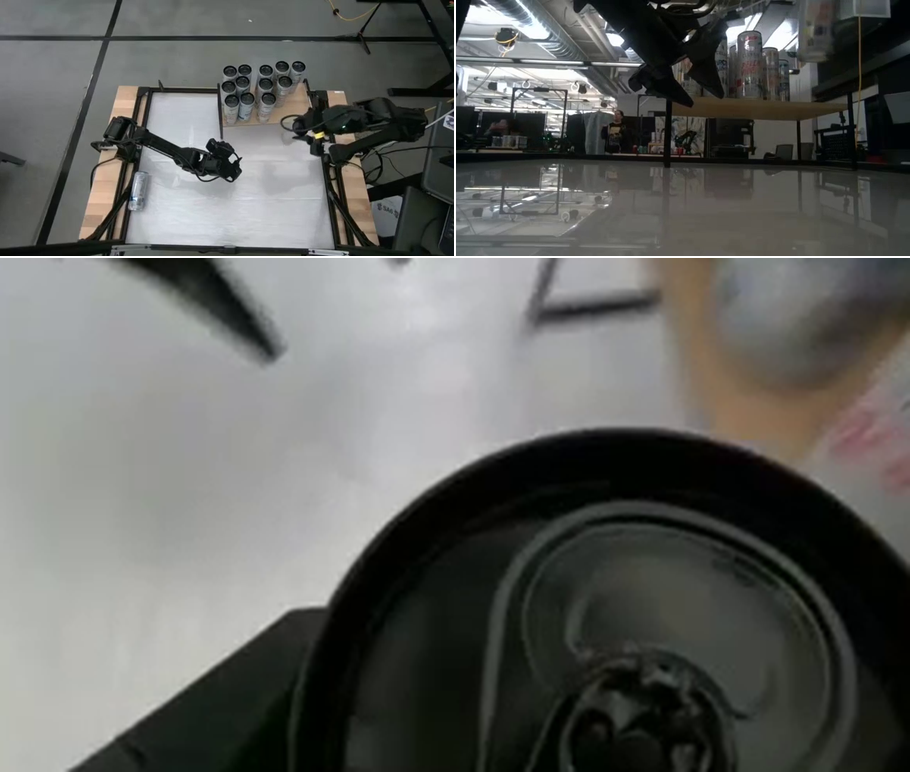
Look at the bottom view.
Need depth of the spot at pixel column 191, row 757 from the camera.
~7.4 centimeters
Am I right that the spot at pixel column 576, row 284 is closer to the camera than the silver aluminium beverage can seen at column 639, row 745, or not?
No
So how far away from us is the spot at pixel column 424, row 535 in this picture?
~9.3 centimeters
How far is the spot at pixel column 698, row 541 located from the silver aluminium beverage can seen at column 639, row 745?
~1.9 centimeters
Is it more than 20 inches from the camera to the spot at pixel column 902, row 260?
No
